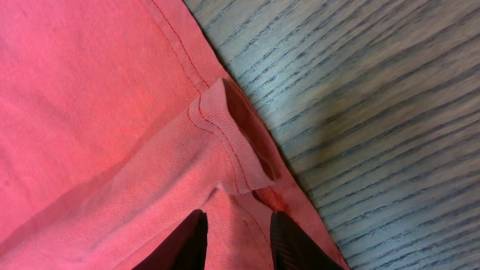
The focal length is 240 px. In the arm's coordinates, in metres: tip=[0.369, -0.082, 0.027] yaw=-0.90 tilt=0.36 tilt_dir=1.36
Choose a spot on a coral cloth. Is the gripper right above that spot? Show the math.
Coral cloth: at (137, 145)
Spot straight below the gripper: (251, 194)
Offset right in the picture ~ -0.070 m
Offset up in the picture ~ 0.020 m
Picture right, in the arm's axes = (cos(yaw), sin(yaw)) = (cos(-0.90), sin(-0.90)) = (0.622, -0.783)
Picture up, in the arm's axes = (-sin(yaw), cos(yaw)) = (0.783, 0.622)
Move = offset right * picture right + offset up * picture up = -0.070 * (0.622, -0.783) + 0.020 * (0.783, 0.622) = (-0.028, 0.067) m
Goal = tip + move = (0.369, -0.082) + (-0.028, 0.067) = (0.341, -0.015) m
Length of the move = sqrt((-0.028)**2 + 0.067**2) = 0.073 m
Lined up (within 0.02 m)? 0.073 >= 0.02, so no
